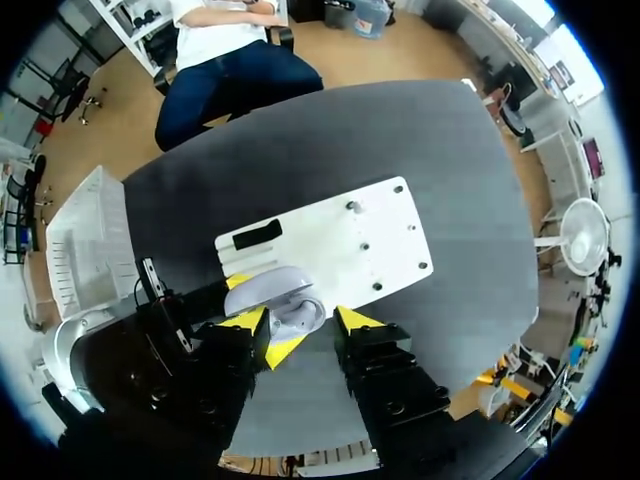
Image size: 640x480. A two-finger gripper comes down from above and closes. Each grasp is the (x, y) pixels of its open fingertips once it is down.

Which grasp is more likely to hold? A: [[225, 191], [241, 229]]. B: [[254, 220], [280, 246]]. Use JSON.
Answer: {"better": "B", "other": "misses"}

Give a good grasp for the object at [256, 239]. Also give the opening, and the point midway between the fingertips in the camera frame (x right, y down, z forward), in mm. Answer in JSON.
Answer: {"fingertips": [[254, 221], [265, 251]], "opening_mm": 43, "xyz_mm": [-65, 5, 282]}

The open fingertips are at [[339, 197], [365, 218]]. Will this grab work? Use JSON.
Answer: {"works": true}

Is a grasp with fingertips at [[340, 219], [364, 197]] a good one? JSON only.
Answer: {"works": true}

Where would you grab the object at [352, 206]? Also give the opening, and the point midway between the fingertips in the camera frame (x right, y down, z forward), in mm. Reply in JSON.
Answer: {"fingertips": [[344, 215], [360, 201]], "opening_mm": 31, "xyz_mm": [61, -34, 286]}

